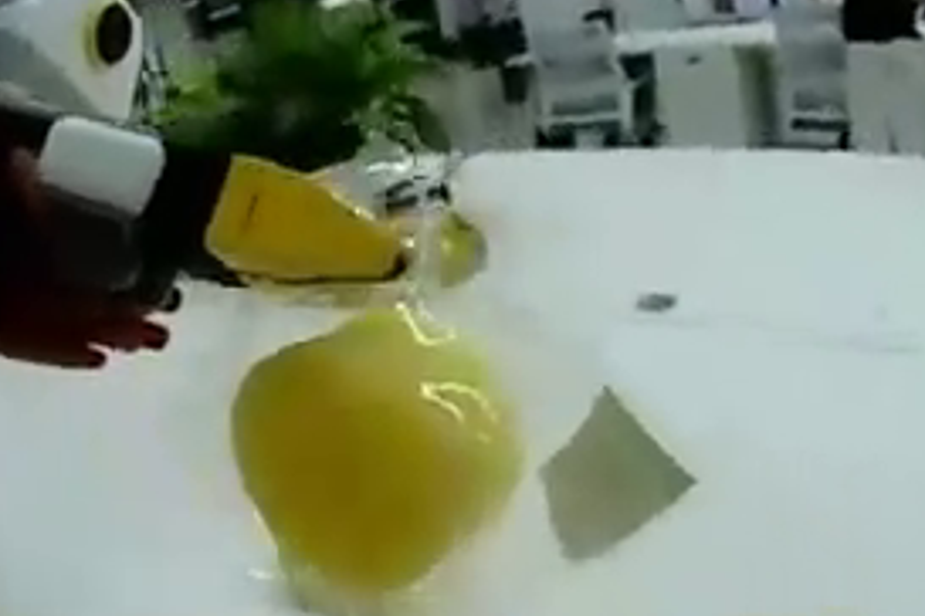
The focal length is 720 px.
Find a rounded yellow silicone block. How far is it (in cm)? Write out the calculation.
Pixel: (374, 441)
Endpoints: (317, 336), (442, 561)
Size in the image = √((442 - 317)² + (561 - 336)²) = 257 px
Actual size ≈ 6.7 cm
Depth = focal length × actual size / size in the image = 720 × 6.7 / 257 = 18.8 cm
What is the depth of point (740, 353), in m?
0.504
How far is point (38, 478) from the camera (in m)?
0.573
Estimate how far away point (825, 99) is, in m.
2.521
